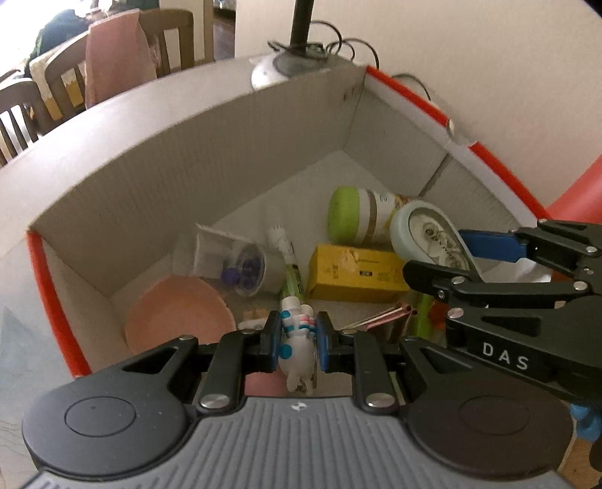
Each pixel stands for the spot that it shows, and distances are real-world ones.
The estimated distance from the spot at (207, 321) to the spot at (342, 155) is 206 mm.
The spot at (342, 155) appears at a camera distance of 276 mm.
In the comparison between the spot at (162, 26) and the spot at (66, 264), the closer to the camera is the spot at (66, 264).
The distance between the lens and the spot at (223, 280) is 168 mm.
